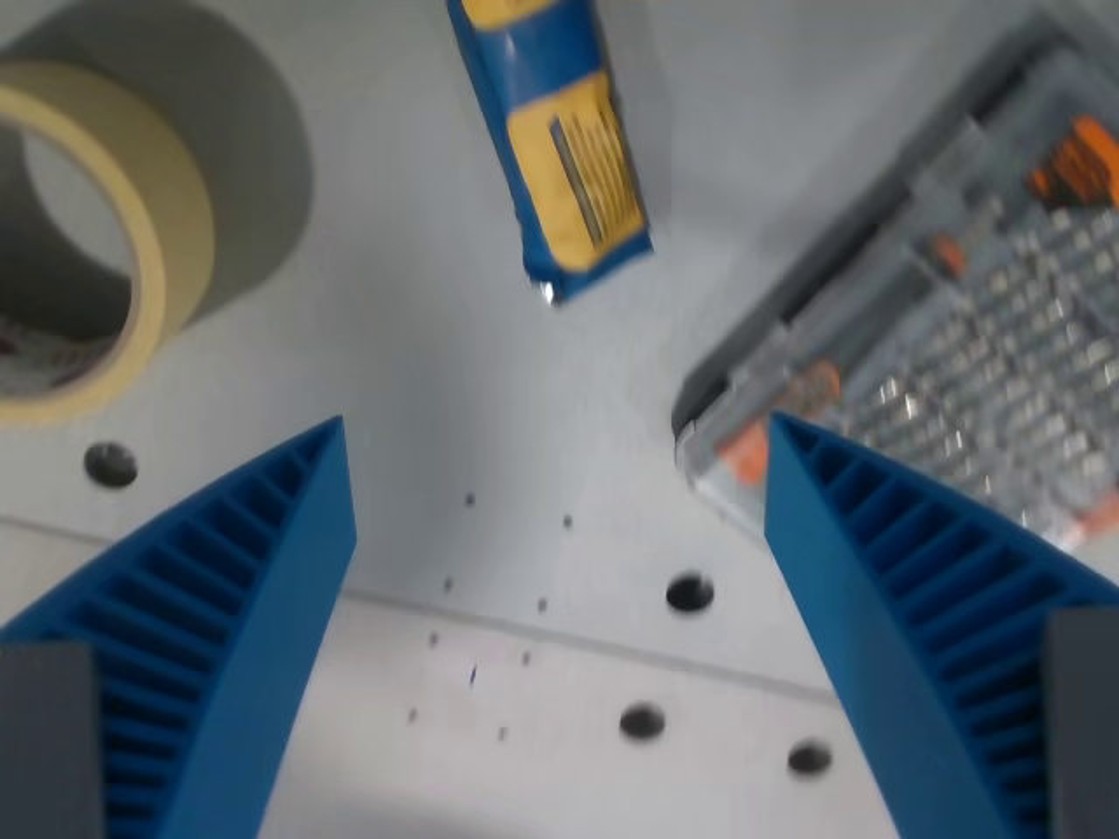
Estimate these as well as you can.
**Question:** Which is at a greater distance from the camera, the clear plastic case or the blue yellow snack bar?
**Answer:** clear plastic case

